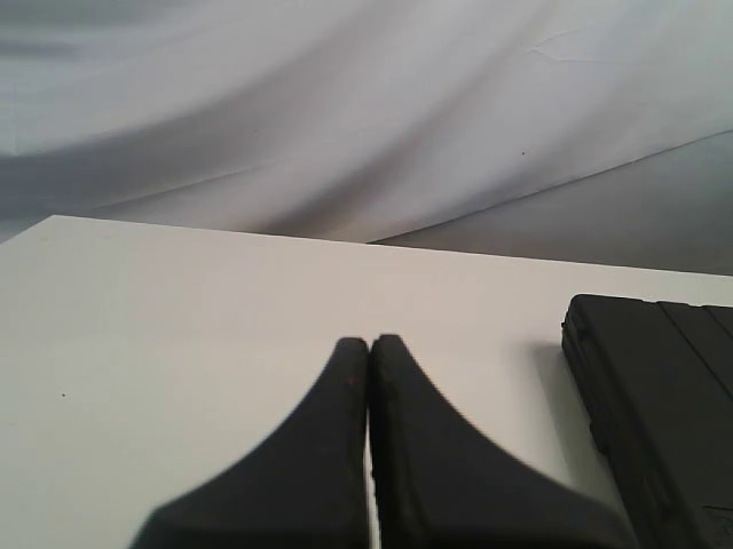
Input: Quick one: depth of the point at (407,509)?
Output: 5.8 centimetres
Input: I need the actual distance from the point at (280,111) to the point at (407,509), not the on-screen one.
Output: 87.4 centimetres
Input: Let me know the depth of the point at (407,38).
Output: 82.5 centimetres
